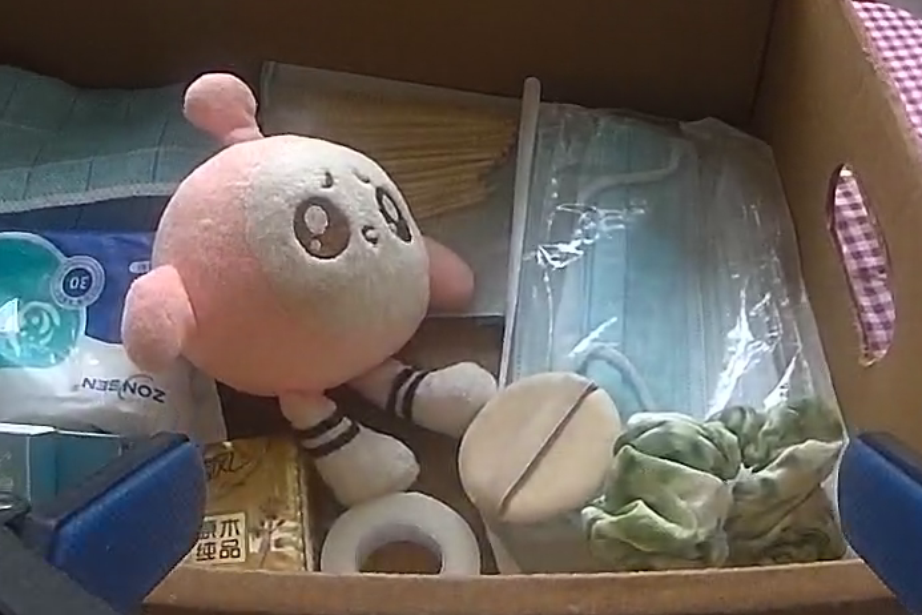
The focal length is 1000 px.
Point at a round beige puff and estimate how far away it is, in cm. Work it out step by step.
Position in the image: (540, 450)
Endpoints: (468, 496), (617, 408)
Span in pixels = √((617 - 468)² + (496 - 408)²) = 173 px
True span ≈ 5.3 cm
Depth = focal length × true span / span in pixels = 1000 × 5.3 / 173 = 30.6 cm
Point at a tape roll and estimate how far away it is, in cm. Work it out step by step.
Position in the image: (401, 526)
Endpoints: (328, 533), (474, 534)
Span in pixels = √((474 - 328)² + (534 - 533)²) = 146 px
True span ≈ 4.5 cm
Depth = focal length × true span / span in pixels = 1000 × 4.5 / 146 = 30.8 cm
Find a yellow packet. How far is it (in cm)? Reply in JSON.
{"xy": [254, 510], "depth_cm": 27.8}
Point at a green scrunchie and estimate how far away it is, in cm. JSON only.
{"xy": [707, 477], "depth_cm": 26.0}
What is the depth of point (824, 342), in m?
0.345
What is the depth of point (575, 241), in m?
0.364
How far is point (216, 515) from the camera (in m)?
0.275
